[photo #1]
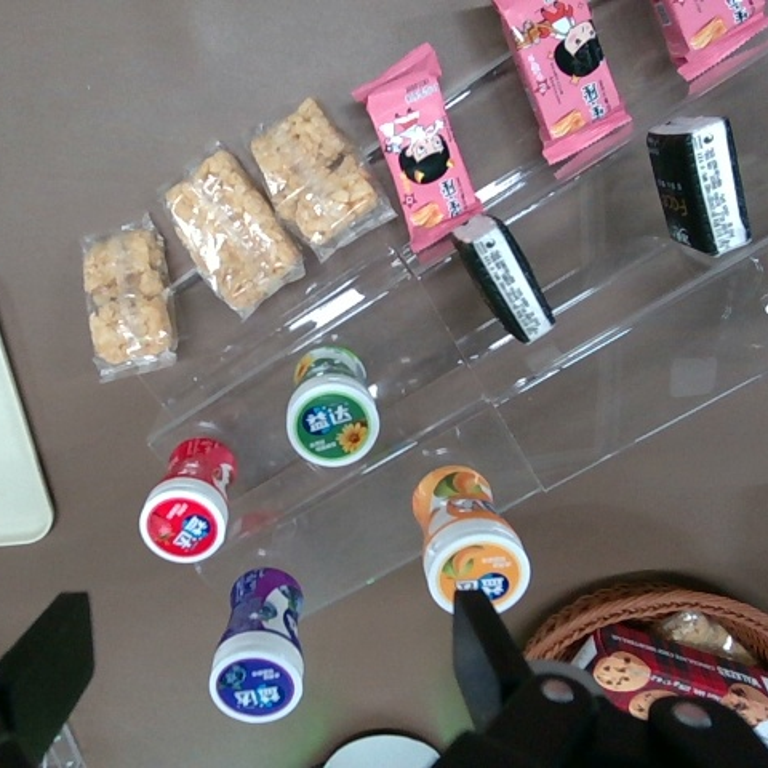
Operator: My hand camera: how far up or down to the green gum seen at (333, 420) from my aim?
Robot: Up 5 mm.
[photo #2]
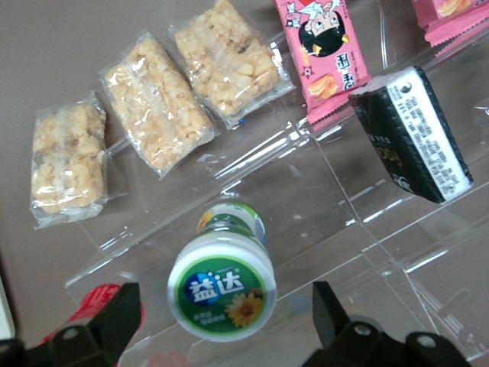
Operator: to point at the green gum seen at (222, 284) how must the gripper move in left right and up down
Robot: Left 3 mm / up 5 mm.
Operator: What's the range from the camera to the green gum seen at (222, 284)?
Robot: 144 mm.
